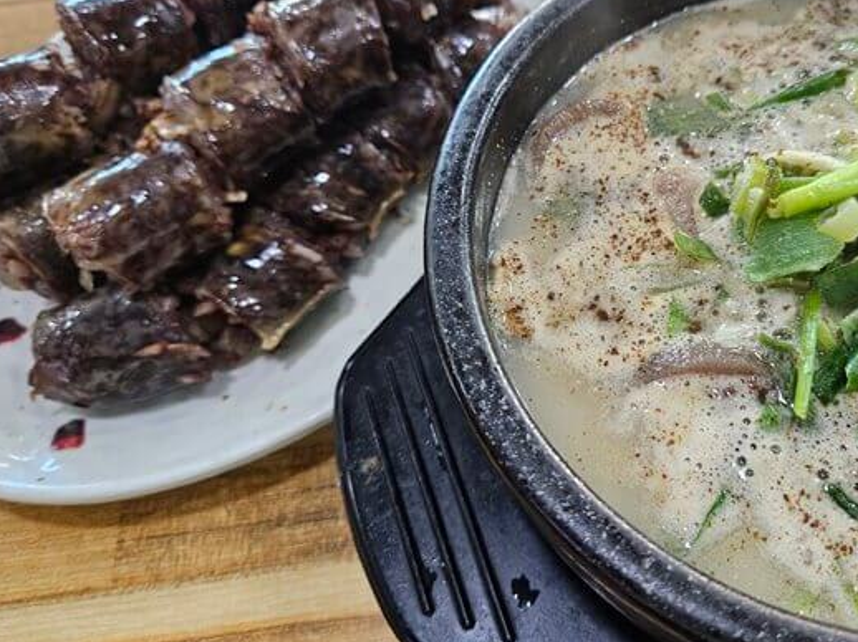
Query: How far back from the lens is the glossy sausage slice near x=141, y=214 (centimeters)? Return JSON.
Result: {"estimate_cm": 36.5}
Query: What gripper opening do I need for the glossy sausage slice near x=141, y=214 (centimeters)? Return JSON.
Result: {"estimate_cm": 3.1}
